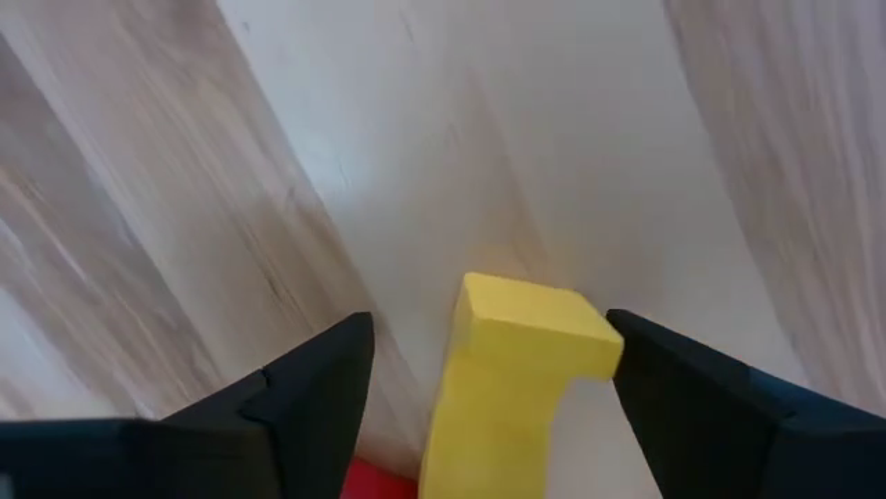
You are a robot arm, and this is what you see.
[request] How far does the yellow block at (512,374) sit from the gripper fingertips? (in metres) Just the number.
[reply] 0.03
